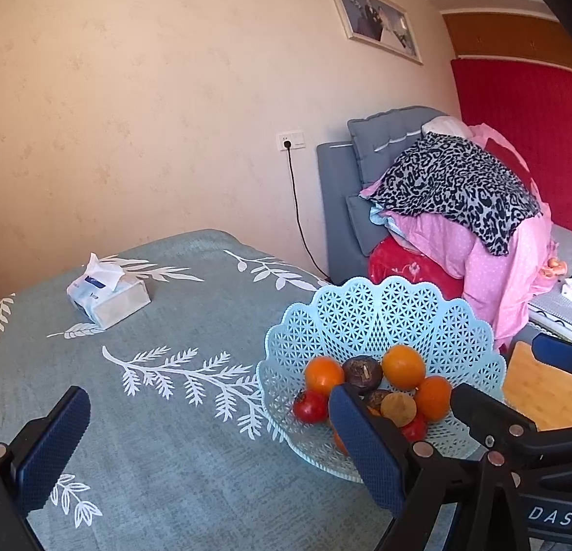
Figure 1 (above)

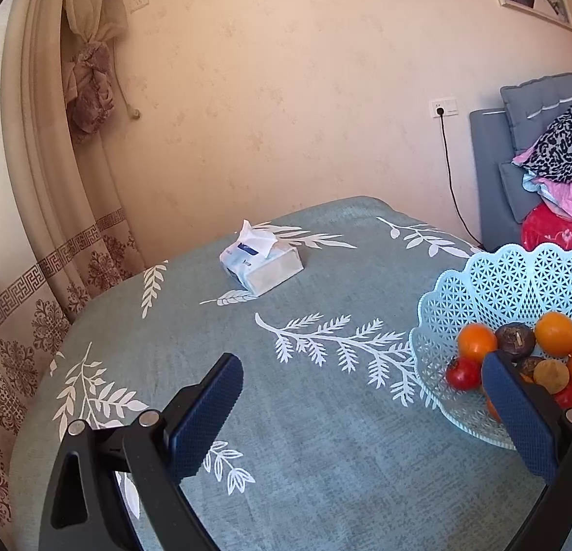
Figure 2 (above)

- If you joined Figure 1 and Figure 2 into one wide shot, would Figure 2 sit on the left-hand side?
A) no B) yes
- B
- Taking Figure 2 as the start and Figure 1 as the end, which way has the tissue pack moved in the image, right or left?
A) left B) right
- A
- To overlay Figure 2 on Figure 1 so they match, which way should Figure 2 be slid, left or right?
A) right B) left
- B
